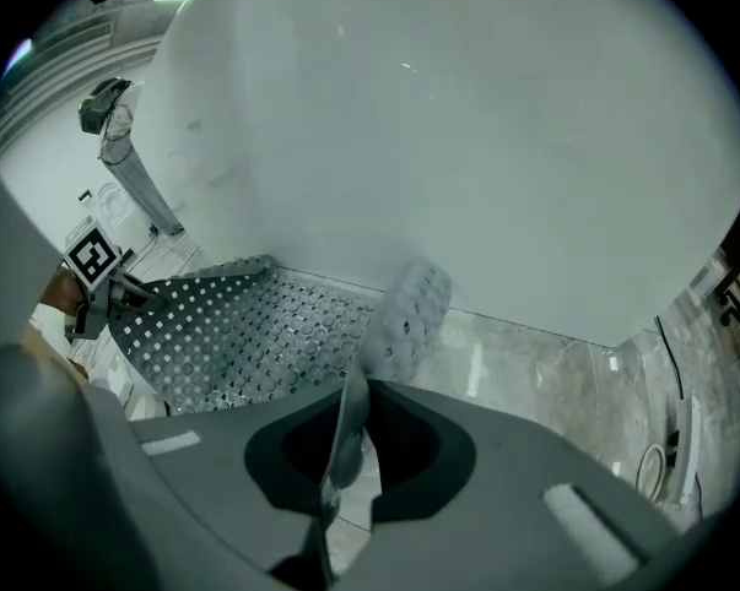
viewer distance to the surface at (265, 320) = 33 centimeters
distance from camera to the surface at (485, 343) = 25 centimeters
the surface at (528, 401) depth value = 19 centimeters
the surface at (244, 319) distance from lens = 34 centimeters
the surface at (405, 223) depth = 23 centimeters
